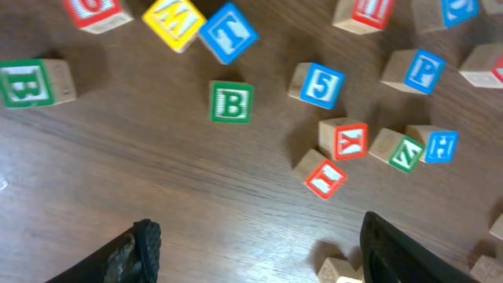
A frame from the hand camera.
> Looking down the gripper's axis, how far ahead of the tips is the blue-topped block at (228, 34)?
12.4 centimeters
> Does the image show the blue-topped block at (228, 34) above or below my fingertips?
Above
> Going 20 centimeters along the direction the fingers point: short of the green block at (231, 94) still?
No
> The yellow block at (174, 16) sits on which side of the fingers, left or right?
Left
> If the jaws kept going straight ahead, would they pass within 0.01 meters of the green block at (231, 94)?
No
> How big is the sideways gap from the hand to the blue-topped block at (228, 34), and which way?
Left 1.6 centimeters
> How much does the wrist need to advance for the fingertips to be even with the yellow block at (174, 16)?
11.9 centimeters
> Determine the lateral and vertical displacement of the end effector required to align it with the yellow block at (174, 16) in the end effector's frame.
Left 5.1 centimeters; up 7.3 centimeters
